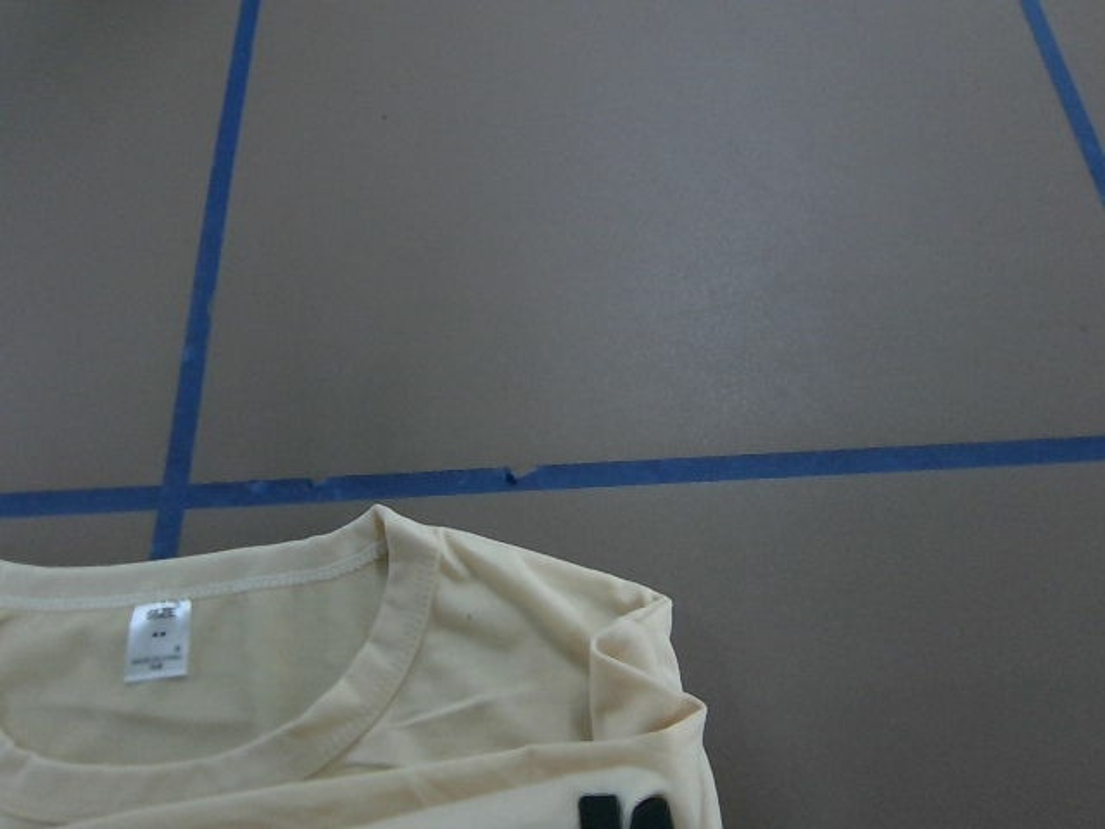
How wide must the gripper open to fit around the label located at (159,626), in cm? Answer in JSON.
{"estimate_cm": 2.0}
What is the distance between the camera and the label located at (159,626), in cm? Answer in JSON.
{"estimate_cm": 27.6}
